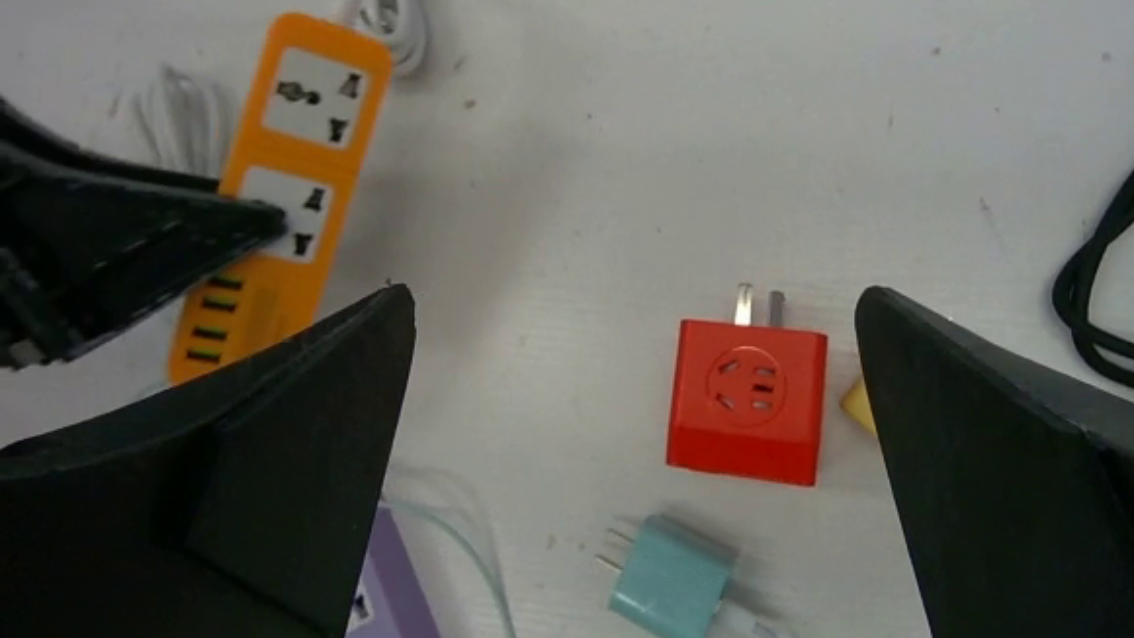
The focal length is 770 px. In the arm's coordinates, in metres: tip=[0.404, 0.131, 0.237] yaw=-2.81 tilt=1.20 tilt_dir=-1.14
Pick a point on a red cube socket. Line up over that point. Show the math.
Red cube socket: at (749, 382)
Going straight down, the gripper lands at: (743, 385)
Gap right in the image ≈ 0.003 m
Gap up in the image ≈ 0.001 m
Image right, in the arm's axes = (cos(yaw), sin(yaw)) = (cos(-2.81), sin(-2.81)) = (-0.946, -0.326)
Image up, in the arm's axes = (-sin(yaw), cos(yaw)) = (0.326, -0.946)
Move = gap right × image right + gap up × image up = 0.003 × (-0.946, -0.326) + 0.001 × (0.326, -0.946) = (-0.003, -0.002) m
Target = tip + move = (0.404, 0.131) + (-0.003, -0.002) = (0.401, 0.129) m
Length of the move = √((-0.003)² + (-0.002)²) = 0.004 m
Lined up already (within 0.02 m)? 0.004 < 0.02, so yes
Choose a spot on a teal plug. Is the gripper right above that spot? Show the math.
Teal plug: at (675, 572)
Going straight down, the gripper lands at: (743, 385)
Gap right in the image ≈ -0.036 m
Gap up in the image ≈ -0.073 m
Image right, in the arm's axes = (cos(yaw), sin(yaw)) = (cos(-2.81), sin(-2.81)) = (-0.946, -0.326)
Image up, in the arm's axes = (-sin(yaw), cos(yaw)) = (0.326, -0.946)
Move = gap right × image right + gap up × image up = -0.036 × (-0.946, -0.326) + (-0.073) × (0.326, -0.946) = (0.010, 0.081) m
Target = tip + move = (0.404, 0.131) + (0.010, 0.081) = (0.414, 0.212) m
Length of the move = √(0.010² + 0.081²) = 0.082 m
Lined up (within 0.02 m)? 0.082 ≥ 0.02, so no
